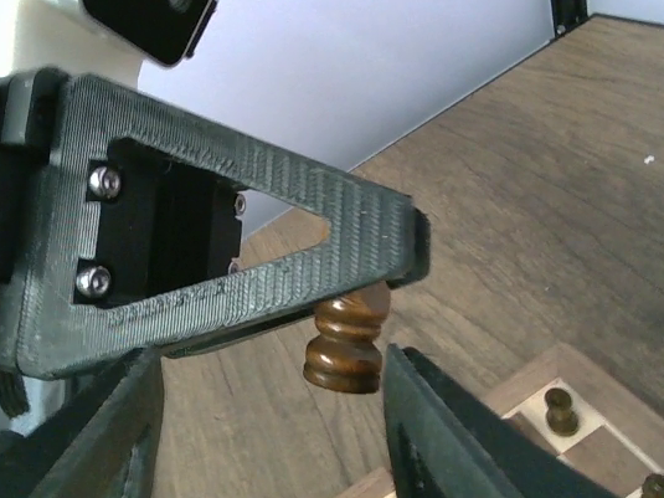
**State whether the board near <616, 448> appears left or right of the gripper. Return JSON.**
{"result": "right"}

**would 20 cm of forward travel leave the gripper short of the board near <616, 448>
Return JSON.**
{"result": false}

